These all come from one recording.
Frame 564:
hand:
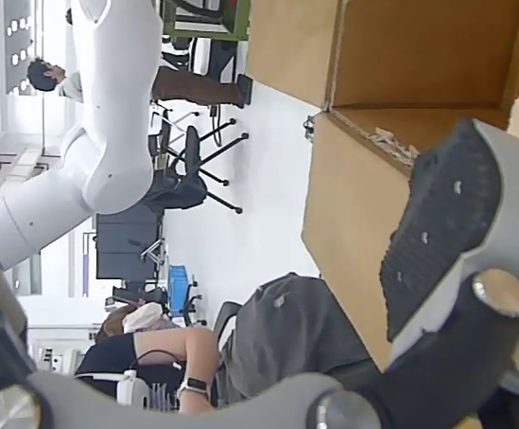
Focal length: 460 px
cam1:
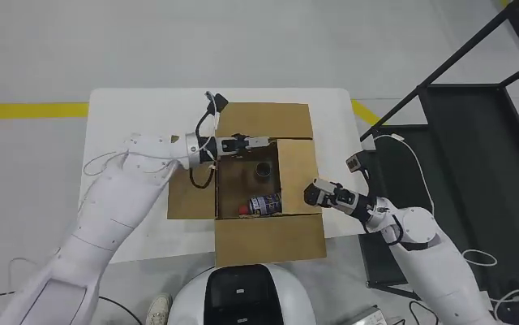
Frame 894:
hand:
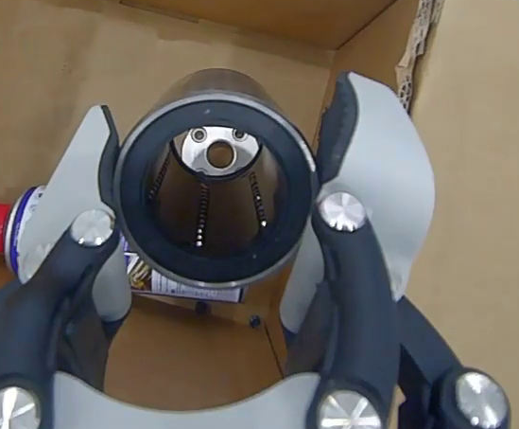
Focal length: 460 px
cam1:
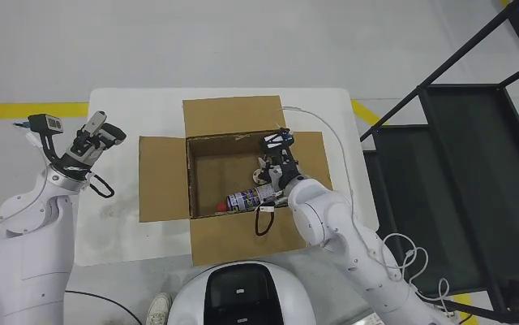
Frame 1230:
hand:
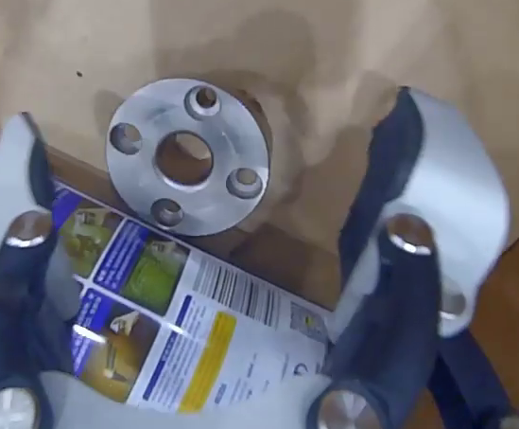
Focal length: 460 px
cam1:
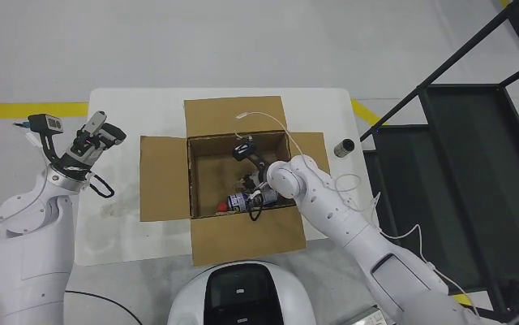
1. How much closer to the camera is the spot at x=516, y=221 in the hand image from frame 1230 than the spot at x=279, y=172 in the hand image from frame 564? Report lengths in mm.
2487 millimeters
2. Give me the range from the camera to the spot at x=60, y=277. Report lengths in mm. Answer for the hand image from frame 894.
about 84 millimeters
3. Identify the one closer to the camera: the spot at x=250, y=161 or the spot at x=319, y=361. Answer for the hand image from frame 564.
the spot at x=319, y=361
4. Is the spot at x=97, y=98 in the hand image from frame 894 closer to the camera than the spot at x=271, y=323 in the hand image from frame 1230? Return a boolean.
false
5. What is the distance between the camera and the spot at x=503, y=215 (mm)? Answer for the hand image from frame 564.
about 79 millimeters
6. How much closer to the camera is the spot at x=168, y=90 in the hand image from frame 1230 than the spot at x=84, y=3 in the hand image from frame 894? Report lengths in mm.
188 millimeters
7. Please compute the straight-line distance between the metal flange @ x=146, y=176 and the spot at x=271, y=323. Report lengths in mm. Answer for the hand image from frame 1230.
about 62 millimeters
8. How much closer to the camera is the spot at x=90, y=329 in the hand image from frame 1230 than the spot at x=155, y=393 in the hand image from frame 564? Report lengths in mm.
1082 millimeters
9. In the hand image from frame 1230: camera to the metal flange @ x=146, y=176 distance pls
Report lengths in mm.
about 152 millimeters
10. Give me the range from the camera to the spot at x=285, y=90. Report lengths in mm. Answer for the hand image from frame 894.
about 348 millimeters
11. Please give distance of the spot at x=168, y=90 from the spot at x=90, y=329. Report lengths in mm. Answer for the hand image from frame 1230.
about 75 millimeters
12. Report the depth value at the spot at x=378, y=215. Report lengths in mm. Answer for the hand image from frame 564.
about 282 millimeters
